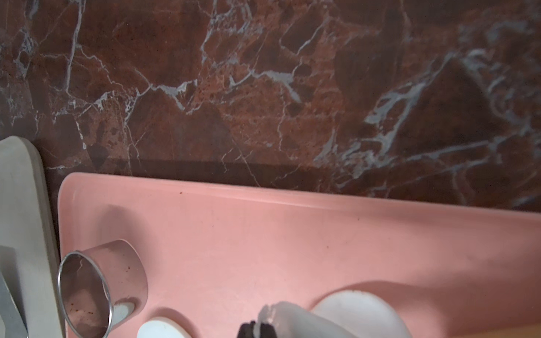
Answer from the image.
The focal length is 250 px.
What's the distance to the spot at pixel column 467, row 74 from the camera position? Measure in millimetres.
125 mm
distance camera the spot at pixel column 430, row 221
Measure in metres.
0.127 m
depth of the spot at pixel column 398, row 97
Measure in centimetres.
13.5 cm
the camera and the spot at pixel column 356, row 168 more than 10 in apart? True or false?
False
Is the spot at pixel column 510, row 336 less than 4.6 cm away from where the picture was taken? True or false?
False
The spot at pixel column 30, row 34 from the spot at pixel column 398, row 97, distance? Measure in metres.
0.358 m
